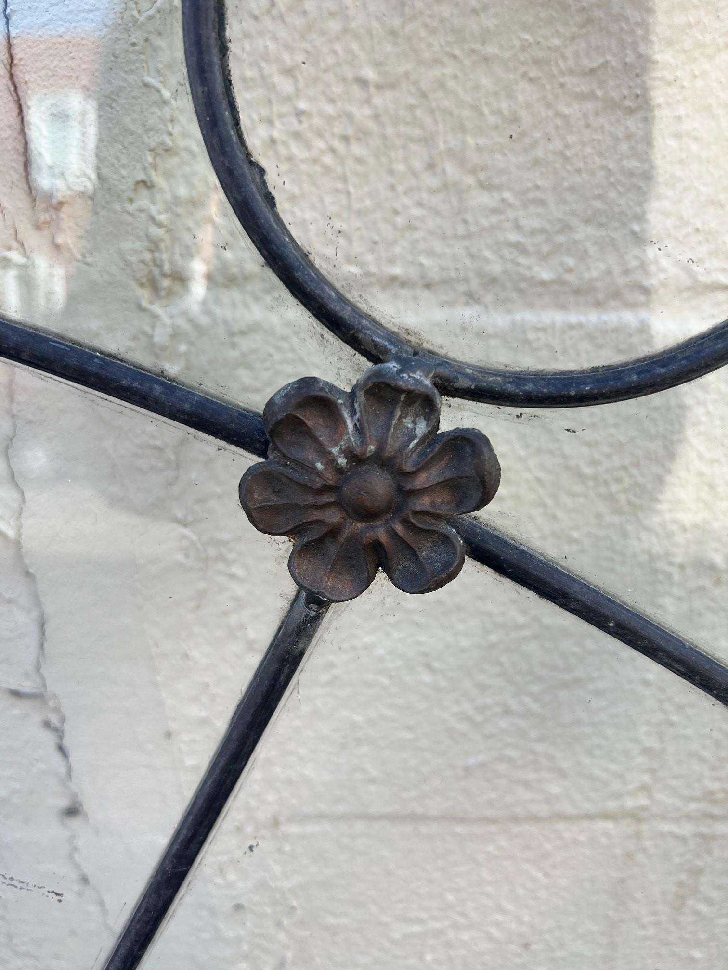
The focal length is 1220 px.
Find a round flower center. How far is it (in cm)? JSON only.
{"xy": [368, 493], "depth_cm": 34.5}
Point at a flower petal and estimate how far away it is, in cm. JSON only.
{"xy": [313, 427], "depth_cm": 34.5}
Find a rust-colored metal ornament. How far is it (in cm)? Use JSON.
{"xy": [368, 482], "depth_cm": 34.5}
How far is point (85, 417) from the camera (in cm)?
40.4
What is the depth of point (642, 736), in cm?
43.8
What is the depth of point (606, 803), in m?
0.44
